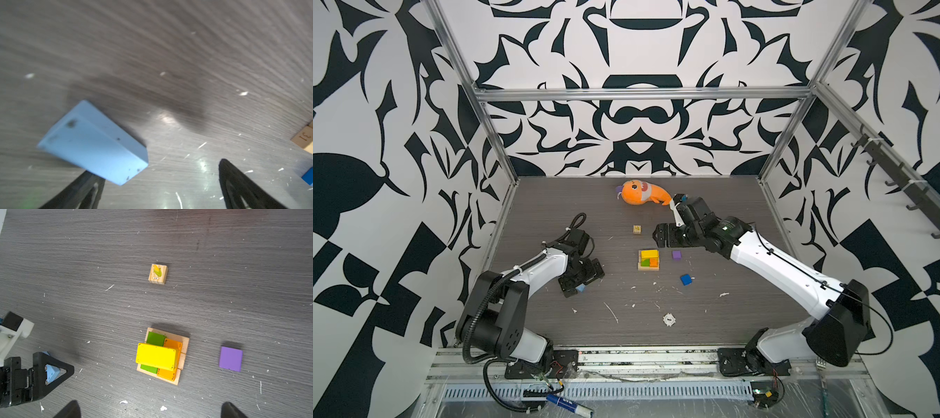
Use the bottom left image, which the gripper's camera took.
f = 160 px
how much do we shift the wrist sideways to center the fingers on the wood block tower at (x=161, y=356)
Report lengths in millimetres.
right by 18 millimetres
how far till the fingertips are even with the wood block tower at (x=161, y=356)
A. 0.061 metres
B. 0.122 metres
B
